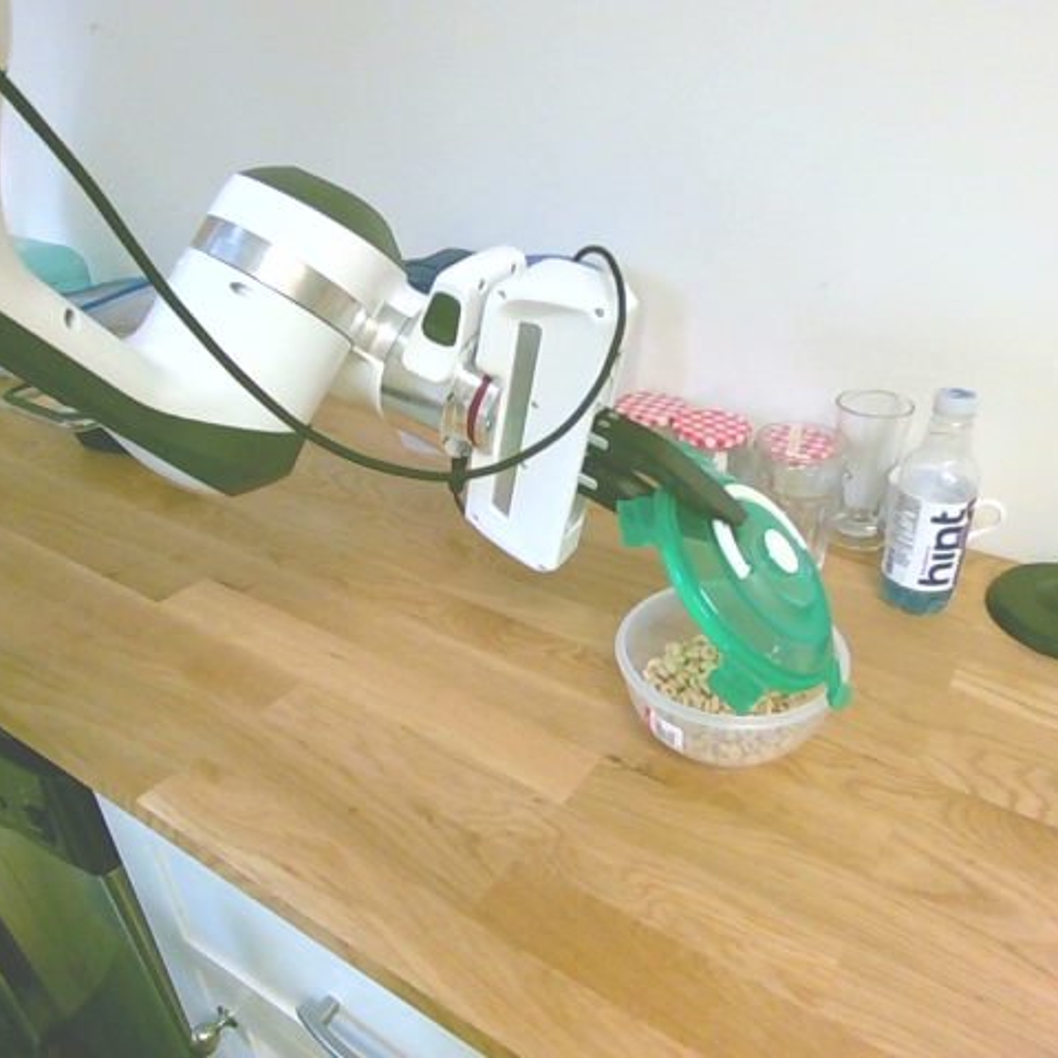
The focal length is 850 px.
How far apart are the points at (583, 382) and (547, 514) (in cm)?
10.1
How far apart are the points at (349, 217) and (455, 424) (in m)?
0.130
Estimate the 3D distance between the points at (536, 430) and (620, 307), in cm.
9.0
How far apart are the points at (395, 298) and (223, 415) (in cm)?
13.0
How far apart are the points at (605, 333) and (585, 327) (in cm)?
1.4
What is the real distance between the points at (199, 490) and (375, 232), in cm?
16.7
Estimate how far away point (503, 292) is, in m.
0.453
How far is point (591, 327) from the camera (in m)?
0.447
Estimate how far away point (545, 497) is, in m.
0.528
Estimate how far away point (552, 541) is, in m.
0.548
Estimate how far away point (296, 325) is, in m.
0.436
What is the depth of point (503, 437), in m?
0.522
